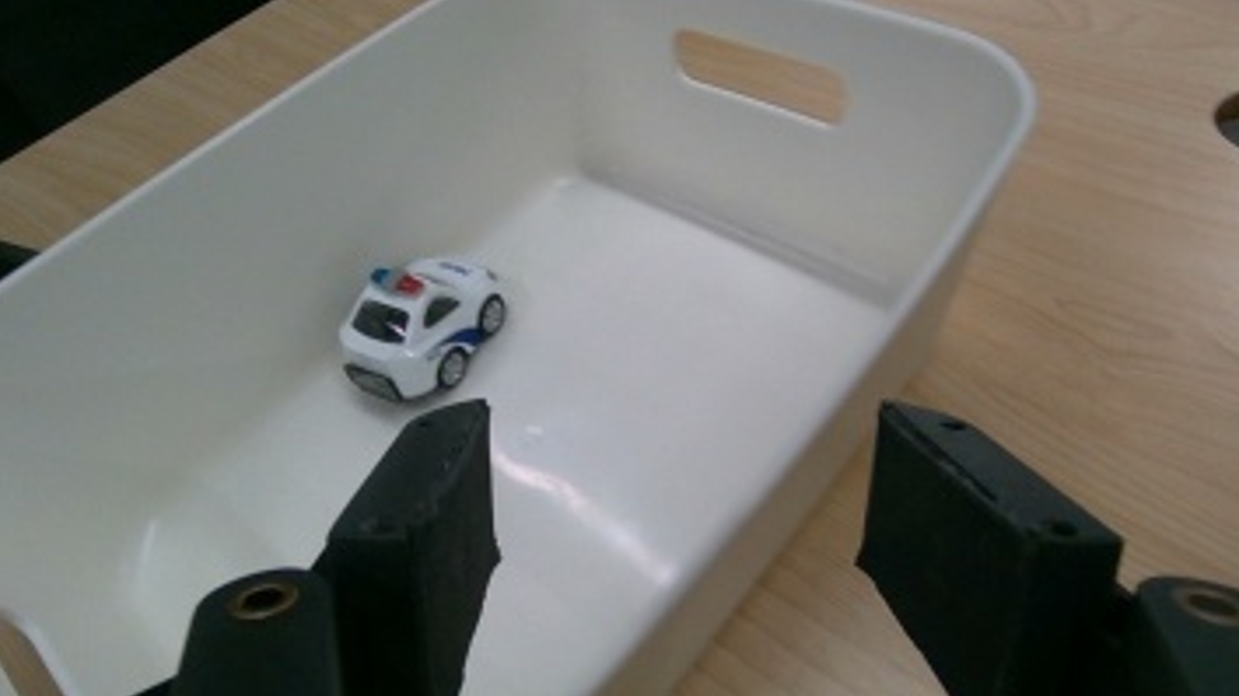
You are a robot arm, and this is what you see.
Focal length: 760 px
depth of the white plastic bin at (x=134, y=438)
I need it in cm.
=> 25.1 centimetres
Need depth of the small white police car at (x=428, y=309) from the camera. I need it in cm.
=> 26.6 centimetres
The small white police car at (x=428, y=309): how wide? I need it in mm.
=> 59 millimetres
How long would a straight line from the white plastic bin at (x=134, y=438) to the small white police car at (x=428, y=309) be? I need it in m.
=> 0.106 metres
